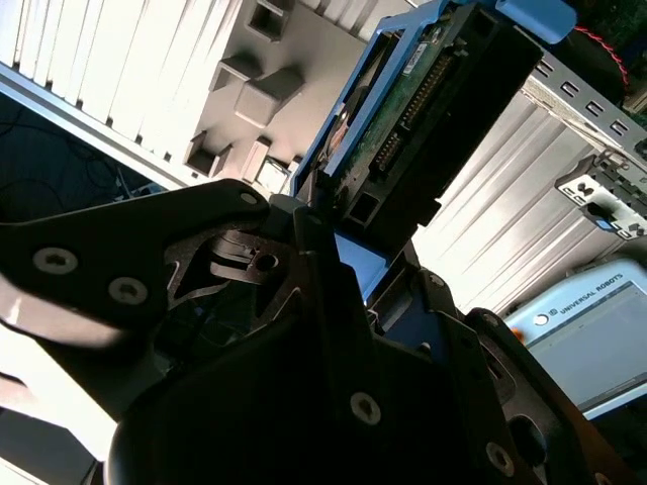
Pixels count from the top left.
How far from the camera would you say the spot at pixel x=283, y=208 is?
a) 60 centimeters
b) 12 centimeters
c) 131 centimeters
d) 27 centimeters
b
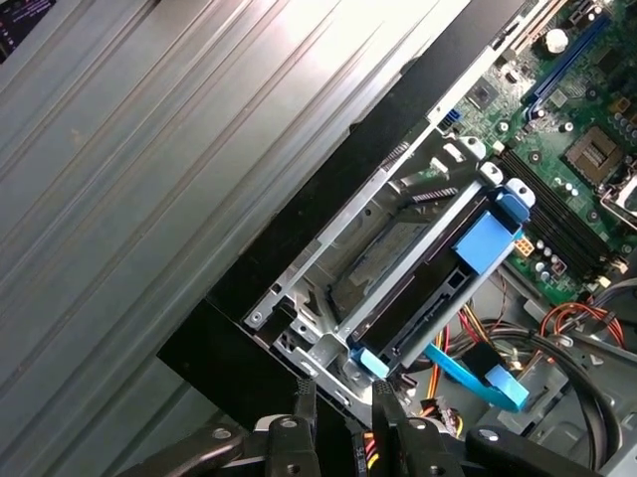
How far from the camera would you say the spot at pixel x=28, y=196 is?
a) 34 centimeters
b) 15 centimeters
a
